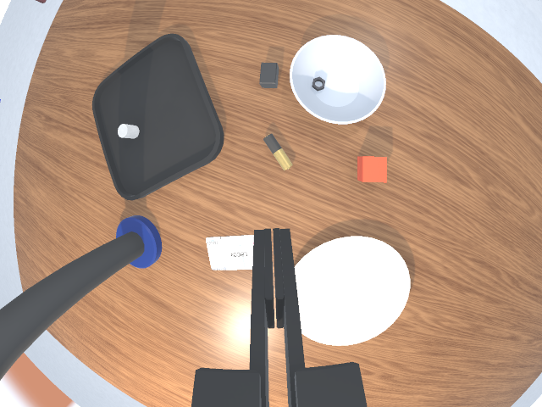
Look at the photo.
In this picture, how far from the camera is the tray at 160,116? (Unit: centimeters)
33.3 centimeters
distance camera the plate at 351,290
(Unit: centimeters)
33.9 centimeters
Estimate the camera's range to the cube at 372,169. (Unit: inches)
11.0 inches
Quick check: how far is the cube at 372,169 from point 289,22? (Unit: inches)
9.4 inches
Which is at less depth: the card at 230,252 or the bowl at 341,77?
the bowl
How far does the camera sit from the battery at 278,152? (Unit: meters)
0.309 meters
